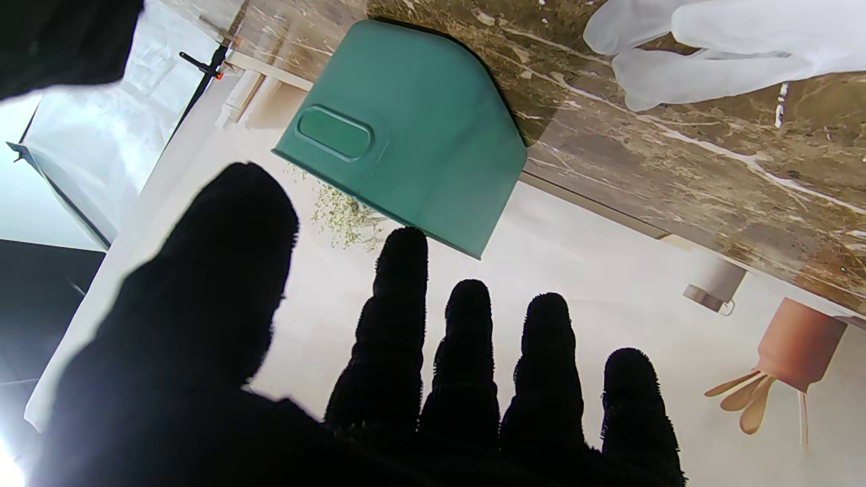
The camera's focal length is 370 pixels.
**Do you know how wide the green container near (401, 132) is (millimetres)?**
144 millimetres

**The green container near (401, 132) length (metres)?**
0.234 metres

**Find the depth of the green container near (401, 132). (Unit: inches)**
10.8 inches

